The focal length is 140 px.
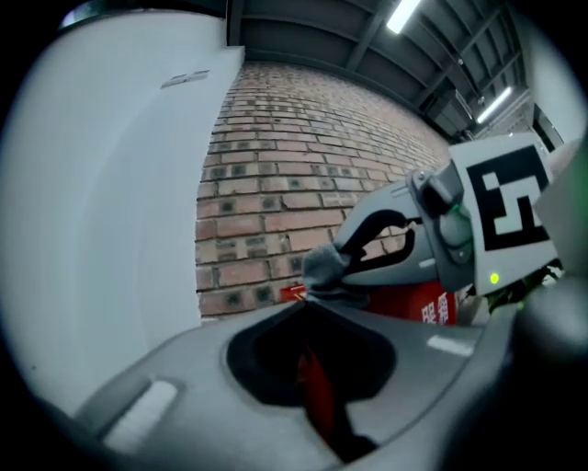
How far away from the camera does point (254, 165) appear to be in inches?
15.62

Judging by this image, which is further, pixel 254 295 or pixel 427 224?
pixel 254 295

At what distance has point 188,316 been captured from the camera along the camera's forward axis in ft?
0.701

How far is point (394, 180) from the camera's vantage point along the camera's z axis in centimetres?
55.0

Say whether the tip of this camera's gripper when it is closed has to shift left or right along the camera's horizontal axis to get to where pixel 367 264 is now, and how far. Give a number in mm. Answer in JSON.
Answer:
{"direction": "right", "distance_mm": 61}

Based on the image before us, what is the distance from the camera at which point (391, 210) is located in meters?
0.107

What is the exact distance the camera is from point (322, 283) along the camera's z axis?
133 millimetres

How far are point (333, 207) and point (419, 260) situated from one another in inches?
13.37

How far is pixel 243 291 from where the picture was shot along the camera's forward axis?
0.957 feet

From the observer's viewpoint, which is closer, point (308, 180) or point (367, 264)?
point (367, 264)

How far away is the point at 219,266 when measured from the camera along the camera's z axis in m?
0.294

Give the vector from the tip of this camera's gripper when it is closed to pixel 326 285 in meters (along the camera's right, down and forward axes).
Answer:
(0.019, -0.001, 0.023)

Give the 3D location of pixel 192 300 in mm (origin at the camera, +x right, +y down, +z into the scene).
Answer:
(-235, 147, 242)

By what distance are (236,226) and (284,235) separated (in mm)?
124

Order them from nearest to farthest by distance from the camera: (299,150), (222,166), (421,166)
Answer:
(222,166), (299,150), (421,166)

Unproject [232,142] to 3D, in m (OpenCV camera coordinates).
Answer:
(-0.234, -0.322, 0.408)

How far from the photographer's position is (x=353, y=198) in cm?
44.7

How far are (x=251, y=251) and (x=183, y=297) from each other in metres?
0.181

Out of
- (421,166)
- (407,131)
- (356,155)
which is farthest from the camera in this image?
(407,131)

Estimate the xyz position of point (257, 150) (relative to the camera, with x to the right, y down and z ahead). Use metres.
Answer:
(-0.142, -0.282, 0.418)

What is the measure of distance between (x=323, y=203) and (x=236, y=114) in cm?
55.1

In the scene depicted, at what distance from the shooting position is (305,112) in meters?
0.563

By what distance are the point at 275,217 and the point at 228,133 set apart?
38.8cm

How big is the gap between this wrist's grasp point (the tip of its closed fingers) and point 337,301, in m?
0.039

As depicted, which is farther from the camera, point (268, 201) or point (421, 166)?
point (421, 166)

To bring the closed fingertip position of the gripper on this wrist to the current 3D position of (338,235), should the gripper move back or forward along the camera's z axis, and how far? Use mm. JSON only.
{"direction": "forward", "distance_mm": 31}

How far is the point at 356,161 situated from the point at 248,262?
0.551 m
